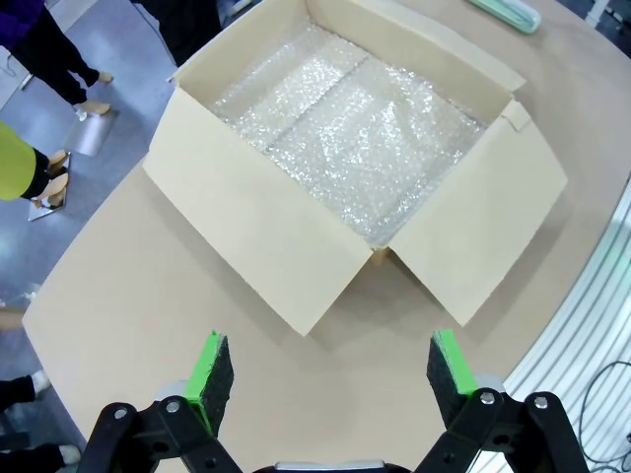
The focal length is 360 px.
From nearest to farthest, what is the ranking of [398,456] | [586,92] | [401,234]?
[401,234], [398,456], [586,92]

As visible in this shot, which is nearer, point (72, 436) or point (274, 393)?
point (274, 393)

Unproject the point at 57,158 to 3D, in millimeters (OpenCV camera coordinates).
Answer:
(-1506, -490, 1673)

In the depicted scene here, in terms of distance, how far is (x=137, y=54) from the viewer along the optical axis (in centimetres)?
183.0

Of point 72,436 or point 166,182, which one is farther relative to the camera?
point 72,436

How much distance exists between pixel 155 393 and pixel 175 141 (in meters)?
0.342

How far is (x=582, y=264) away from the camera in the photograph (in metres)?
0.390

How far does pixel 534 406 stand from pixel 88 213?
6.447 ft

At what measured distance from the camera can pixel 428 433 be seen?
37.4cm

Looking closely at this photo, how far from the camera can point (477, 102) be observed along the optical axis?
422 millimetres

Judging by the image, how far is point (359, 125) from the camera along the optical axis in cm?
46.9

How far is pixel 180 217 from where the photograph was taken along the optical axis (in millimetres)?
483

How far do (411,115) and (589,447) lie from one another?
53.8 cm

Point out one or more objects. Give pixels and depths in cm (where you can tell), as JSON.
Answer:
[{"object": "glasses case", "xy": [505, 15]}, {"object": "cardboard box", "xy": [257, 227], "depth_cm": 38.8}]

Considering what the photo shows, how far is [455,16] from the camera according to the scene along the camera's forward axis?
1.675 feet

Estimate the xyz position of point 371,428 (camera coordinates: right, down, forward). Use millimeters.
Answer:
(67, 223, 385)

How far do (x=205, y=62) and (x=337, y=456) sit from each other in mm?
556

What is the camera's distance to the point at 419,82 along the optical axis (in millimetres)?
468
